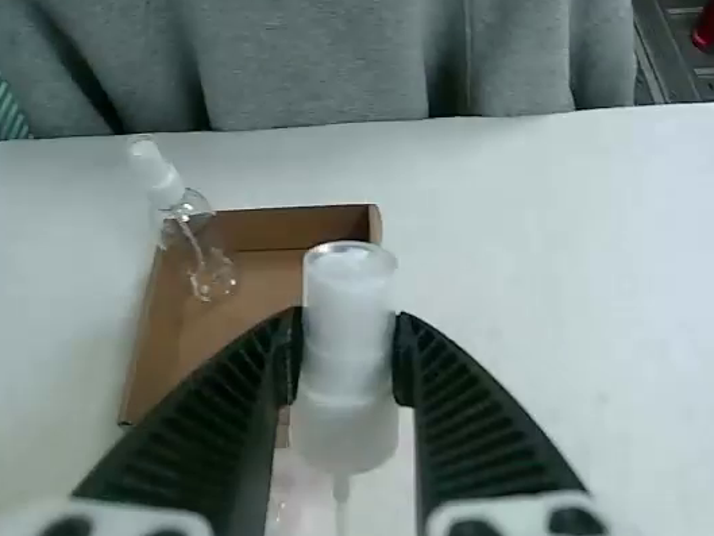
* **pixel (540, 461) observed depth:** 9.1 cm.
* **distance camera to pixel (178, 4):** 45.9 cm.
* **measured distance the capped bottle seen at (185, 227) to pixel (412, 357):** 30.4 cm.
* **distance camera to the capped bottle seen at (185, 227):** 39.7 cm.
* **sensor-to-cardboard box seen at (274, 227) distance:** 44.0 cm.
* **spatial distance the cardboard box seen at (274, 227) to pixel (540, 461):** 36.4 cm.
* **nearest to cam (pixel (520, 123)|pixel (562, 270)):** Pixel (562, 270).
